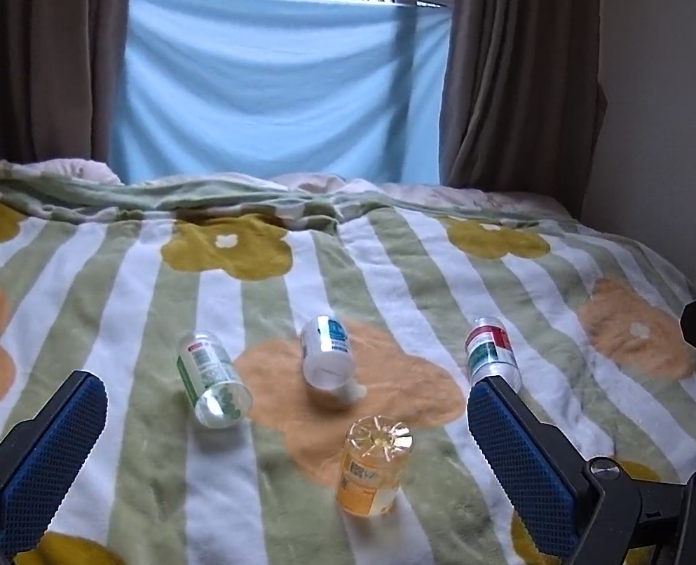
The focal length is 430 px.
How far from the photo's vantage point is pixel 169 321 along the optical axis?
56.8 centimetres

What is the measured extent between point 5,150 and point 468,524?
4.427 feet

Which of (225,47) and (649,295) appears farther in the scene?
(225,47)

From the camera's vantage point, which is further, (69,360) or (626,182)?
(626,182)

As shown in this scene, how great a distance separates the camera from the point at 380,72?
4.158ft

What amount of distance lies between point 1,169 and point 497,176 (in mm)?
1400

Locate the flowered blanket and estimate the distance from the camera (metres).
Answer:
(149,316), 0.564 metres

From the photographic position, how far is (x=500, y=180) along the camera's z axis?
1.342 meters

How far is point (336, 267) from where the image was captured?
76.0cm

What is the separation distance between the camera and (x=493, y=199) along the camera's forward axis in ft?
4.051

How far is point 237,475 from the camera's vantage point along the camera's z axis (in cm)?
36.8

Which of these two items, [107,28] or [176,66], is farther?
[176,66]

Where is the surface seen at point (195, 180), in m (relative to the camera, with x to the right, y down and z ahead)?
(-0.340, -0.229, 0.908)

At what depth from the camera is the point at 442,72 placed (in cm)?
129.3

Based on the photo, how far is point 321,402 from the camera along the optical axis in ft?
1.596

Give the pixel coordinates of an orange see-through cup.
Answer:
[371,474]

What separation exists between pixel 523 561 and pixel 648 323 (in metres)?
0.567

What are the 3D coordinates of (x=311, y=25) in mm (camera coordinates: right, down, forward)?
(-91, -780, 1148)

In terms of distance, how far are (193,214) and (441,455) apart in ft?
2.202
